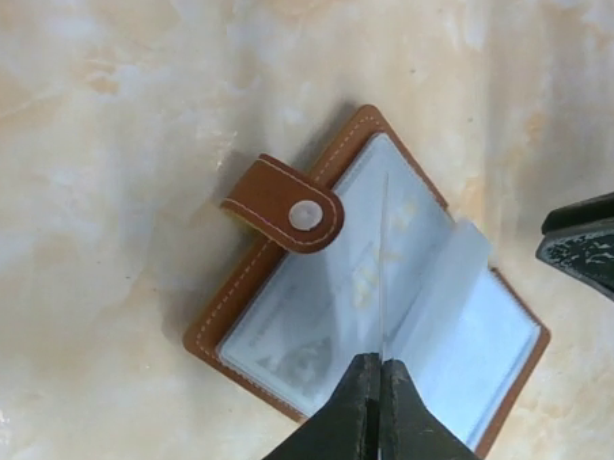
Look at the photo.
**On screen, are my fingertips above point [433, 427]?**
yes

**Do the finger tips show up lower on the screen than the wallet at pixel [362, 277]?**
yes

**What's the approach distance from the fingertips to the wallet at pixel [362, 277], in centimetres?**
6 centimeters

